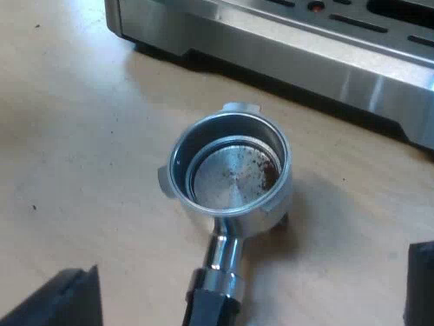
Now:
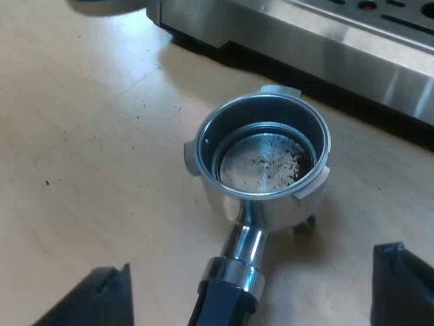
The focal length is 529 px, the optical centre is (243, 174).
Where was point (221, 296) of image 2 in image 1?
[207, 303]
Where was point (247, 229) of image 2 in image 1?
[224, 239]
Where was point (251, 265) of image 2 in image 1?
[231, 272]
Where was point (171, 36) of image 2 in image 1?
[134, 45]
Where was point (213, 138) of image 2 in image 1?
[183, 159]
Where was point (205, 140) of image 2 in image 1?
[176, 162]
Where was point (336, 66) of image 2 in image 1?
[292, 68]
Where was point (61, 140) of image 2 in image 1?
[41, 163]
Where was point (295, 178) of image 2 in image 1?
[263, 187]
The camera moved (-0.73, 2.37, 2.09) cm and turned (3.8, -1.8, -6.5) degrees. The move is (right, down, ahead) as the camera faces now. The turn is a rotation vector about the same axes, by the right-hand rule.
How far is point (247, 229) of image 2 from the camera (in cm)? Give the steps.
Match in image 1: (224, 239)
Lens distortion: small
With the camera's turn undone = (224, 239) rotated by (-3.8, 1.8, 6.5) degrees = (231, 273)
Disparity in y = 273 − 229 = 44 px
Pixels from centre = 273 − 174 = 99 px
Depth = (focal length × move down − pixels from centre × move ahead) / disparity = (529 × 2.37 − 99 × 2.09) / 44 = (1253.73 − 206.91) / 44 = 1046.82 / 44 = 23.8 cm
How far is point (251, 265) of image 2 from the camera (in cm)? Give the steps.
Match in image 1: (231, 272)
Lens distortion: small
With the camera's turn undone = (231, 272) rotated by (-3.8, 1.8, 6.5) degrees = (234, 308)
Disparity in y = 308 − 265 = 43 px
Pixels from centre = 308 − 174 = 134 px
Depth = (focal length × move down − pixels from centre × move ahead) / disparity = (529 × 2.37 − 134 × 2.09) / 43 = (1253.73 − 280.06) / 43 = 973.67 / 43 = 22.6 cm
